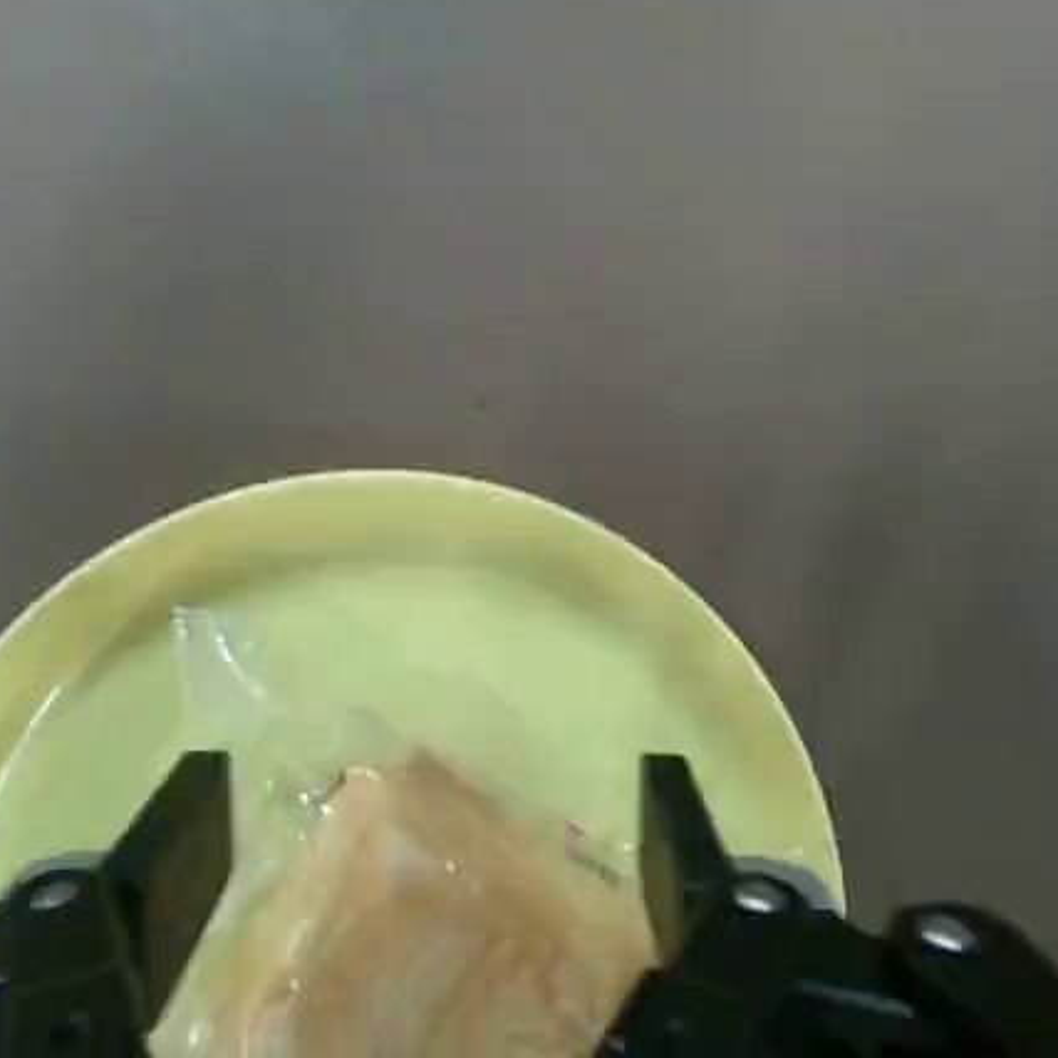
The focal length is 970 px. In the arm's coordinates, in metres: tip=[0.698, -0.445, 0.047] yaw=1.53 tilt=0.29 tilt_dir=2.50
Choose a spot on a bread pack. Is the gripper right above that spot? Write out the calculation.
Bread pack: pixel (424, 925)
Where the gripper would land: (419, 746)
Gap right in the image ~ 0.000 m
Gap up in the image ~ -0.033 m
Image right, in the arm's axes = (cos(yaw), sin(yaw)) = (cos(1.53), sin(1.53)) = (0.041, 0.999)
Image up, in the arm's axes = (-sin(yaw), cos(yaw)) = (-0.999, 0.041)
Move = gap right * image right + gap up * image up = 0.000 * (0.041, 0.999) + (-0.033) * (-0.999, 0.041) = (0.033, -0.001) m
New position = tip + move = (0.698, -0.445) + (0.033, -0.001) = (0.731, -0.446) m
Distance to move = sqrt(0.033**2 + (-0.001)**2) = 0.033 m
Lined up (within 0.02 m)? 0.033 >= 0.02, so no
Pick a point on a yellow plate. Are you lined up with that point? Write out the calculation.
Yellow plate: pixel (358, 504)
Where the gripper would land: (419, 746)
Gap right in the image ~ -0.013 m
Gap up in the image ~ 0.050 m
Image right, in the arm's axes = (cos(yaw), sin(yaw)) = (cos(1.53), sin(1.53)) = (0.041, 0.999)
Image up, in the arm's axes = (-sin(yaw), cos(yaw)) = (-0.999, 0.041)
Move = gap right * image right + gap up * image up = -0.013 * (0.041, 0.999) + 0.050 * (-0.999, 0.041) = (-0.050, -0.011) m
New position = tip + move = (0.698, -0.445) + (-0.050, -0.011) = (0.648, -0.456) m
Distance to move = sqrt((-0.050)**2 + (-0.011)**2) = 0.051 m
Lined up (within 0.02 m)? 0.051 >= 0.02, so no
